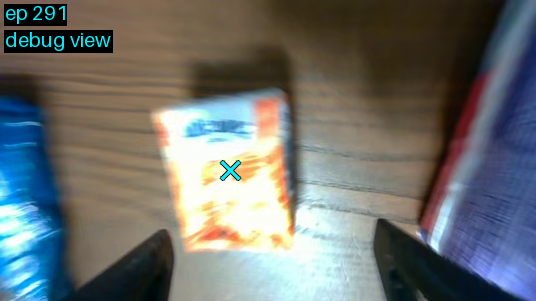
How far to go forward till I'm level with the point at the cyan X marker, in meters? 0.027
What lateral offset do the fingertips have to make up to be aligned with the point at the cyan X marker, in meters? left by 0.014
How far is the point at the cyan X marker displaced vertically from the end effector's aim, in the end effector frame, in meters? up by 0.016
